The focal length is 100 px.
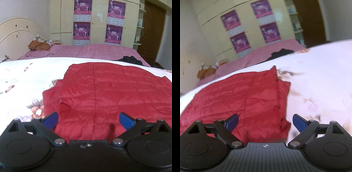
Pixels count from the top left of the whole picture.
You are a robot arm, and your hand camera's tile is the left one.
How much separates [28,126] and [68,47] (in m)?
1.76

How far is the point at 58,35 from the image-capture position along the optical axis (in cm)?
204.2

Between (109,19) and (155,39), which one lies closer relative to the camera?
(109,19)

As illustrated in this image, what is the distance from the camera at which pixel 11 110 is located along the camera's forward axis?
223 mm

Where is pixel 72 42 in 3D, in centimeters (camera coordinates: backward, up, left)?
(-215.1, 102.0, 30.9)

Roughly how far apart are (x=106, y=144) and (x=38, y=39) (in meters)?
1.83

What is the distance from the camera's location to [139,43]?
2.26 meters

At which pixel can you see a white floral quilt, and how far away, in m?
[19, 79], 0.341 m

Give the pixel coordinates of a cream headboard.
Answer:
[5, 39]

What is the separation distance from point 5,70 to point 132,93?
1.928 ft

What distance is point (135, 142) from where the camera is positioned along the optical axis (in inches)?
2.26

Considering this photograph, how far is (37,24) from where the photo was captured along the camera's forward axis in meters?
1.38

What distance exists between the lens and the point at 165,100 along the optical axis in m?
0.25

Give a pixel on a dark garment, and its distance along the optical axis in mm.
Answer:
(130,59), 1044 mm

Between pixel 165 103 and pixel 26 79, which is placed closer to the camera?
pixel 165 103

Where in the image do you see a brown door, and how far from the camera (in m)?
(152,31), 2.100 m

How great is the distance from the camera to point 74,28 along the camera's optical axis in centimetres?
195.9

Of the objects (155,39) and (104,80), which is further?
(155,39)

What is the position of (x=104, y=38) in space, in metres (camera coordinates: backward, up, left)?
(-2.084, 1.080, -0.419)

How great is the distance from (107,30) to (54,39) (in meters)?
1.24

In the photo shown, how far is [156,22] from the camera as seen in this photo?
189.0cm
